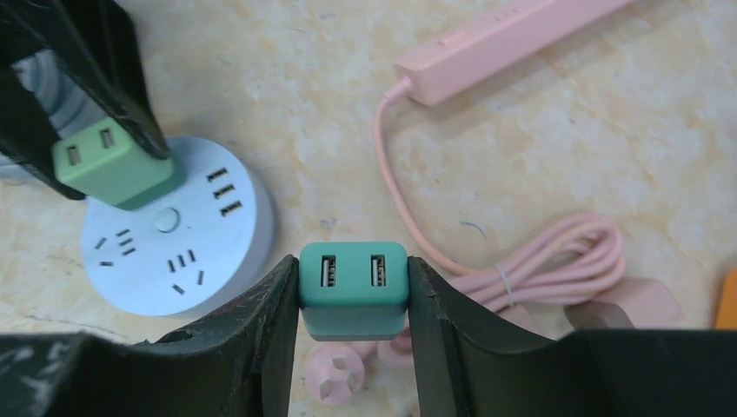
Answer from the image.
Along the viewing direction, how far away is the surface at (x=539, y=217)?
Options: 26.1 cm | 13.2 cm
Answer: 26.1 cm
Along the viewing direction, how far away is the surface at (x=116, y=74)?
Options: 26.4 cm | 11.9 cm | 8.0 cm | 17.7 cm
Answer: 17.7 cm
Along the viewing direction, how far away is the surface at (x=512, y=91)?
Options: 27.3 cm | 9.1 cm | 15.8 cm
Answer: 27.3 cm
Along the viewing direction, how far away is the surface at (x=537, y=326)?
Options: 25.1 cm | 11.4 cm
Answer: 25.1 cm
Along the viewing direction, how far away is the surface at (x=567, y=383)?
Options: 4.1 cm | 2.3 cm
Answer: 4.1 cm
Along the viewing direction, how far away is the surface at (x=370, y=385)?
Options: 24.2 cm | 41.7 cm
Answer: 24.2 cm
